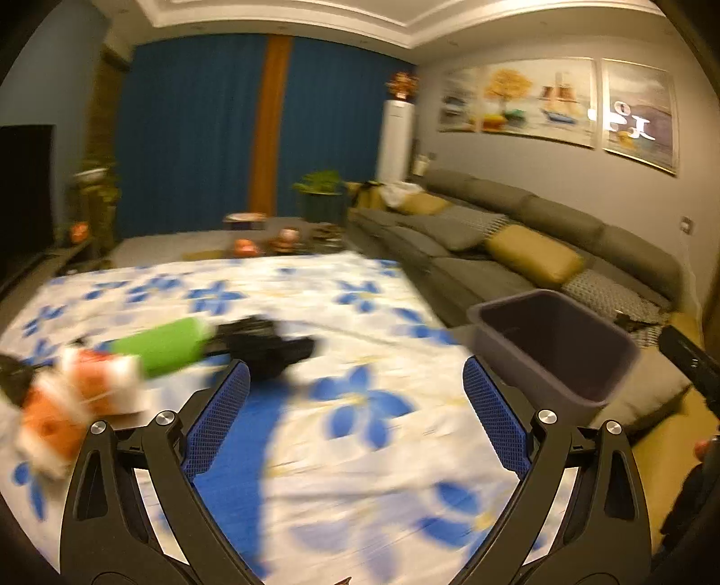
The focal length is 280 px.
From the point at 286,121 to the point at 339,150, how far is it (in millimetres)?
744

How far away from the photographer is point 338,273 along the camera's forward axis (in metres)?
0.52

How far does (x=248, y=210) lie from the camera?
9.568 ft

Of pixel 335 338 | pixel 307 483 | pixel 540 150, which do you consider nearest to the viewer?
pixel 307 483

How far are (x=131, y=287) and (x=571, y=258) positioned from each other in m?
1.88

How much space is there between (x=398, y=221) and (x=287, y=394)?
2102 millimetres

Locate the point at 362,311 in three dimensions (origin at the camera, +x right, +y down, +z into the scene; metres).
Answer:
(0.007, 0.036, 0.410)

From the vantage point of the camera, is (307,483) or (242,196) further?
(242,196)

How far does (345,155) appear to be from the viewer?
121.02 inches

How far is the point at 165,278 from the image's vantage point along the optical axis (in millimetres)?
413

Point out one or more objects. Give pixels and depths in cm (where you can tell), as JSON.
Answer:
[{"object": "orange-and-white wrapper", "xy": [77, 405]}, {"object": "sofa", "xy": [555, 216], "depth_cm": 146.9}, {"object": "flowered tablecloth", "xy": [315, 306], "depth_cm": 40.2}, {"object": "bin", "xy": [558, 347], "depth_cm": 39.3}]

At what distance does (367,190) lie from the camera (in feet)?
8.75

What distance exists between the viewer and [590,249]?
1257 mm

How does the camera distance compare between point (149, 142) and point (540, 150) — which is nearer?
point (540, 150)

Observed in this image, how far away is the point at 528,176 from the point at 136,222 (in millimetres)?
4003

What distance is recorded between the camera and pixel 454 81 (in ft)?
7.53

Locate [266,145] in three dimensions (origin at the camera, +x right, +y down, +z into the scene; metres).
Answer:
(-1.021, -1.586, 2.674)

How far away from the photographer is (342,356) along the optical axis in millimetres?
312
